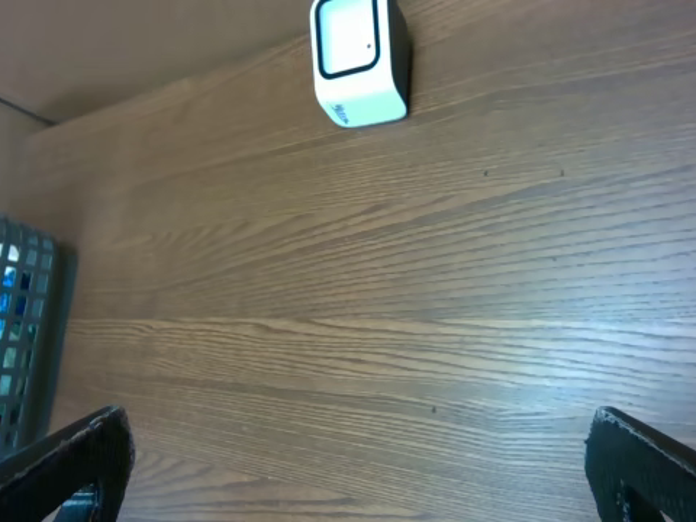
the spot at (55, 148) vs the spot at (41, 253) nearer: spot at (41, 253)
the spot at (242, 55) camera range (inches): 26.6
distant one of the spot at (454, 200), the spot at (61, 92): spot at (61, 92)
less depth (the spot at (534, 225) vs the spot at (377, 221)): spot at (534, 225)
